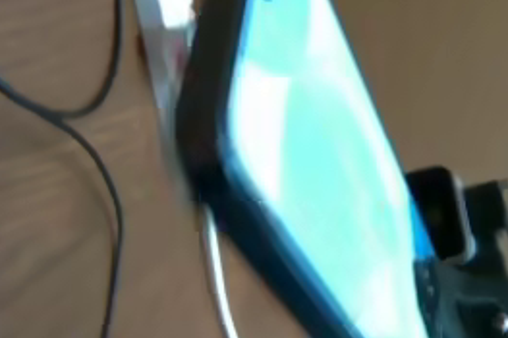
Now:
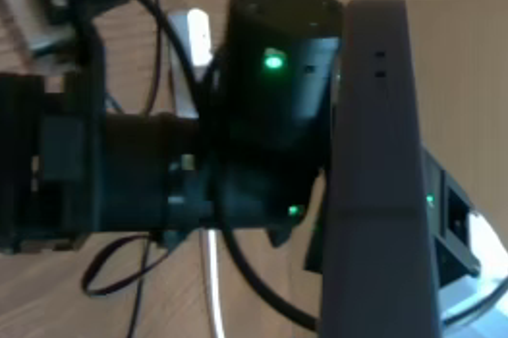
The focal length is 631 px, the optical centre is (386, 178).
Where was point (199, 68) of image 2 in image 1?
[176, 30]
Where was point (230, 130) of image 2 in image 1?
moved
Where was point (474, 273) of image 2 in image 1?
out of view
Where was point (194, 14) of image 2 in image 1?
out of view
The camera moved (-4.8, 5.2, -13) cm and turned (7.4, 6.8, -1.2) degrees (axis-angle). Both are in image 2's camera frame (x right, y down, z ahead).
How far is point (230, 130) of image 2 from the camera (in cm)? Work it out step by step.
Same point in image 1: it moved, so can't triangulate
Estimated depth ≈ 29.4 cm
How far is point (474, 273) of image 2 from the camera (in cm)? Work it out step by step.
Same point in image 1: out of view, so can't triangulate
Estimated depth ≈ 33.0 cm
